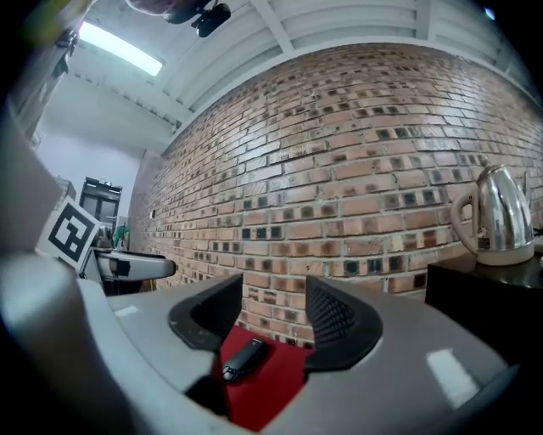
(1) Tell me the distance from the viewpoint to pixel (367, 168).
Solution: 0.336 meters or so.
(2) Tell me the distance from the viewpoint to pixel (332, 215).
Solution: 0.371 meters or so.
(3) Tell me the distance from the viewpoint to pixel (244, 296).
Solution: 0.469 meters or so.
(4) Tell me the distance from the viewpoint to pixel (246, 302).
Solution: 0.462 meters or so.
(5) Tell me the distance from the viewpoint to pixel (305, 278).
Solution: 0.379 meters or so.
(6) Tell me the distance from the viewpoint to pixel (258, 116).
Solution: 0.601 meters or so.
